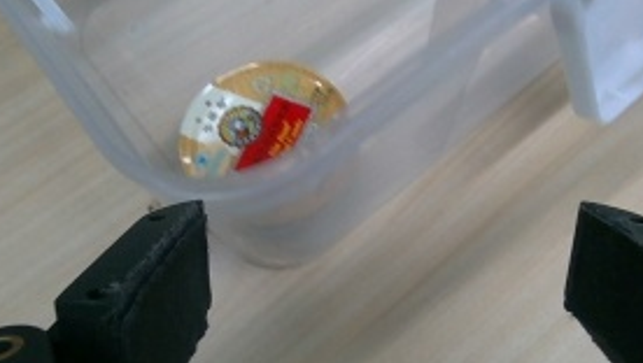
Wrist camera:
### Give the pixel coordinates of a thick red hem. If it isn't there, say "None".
None

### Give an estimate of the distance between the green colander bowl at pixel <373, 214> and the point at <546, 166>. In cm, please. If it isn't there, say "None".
None

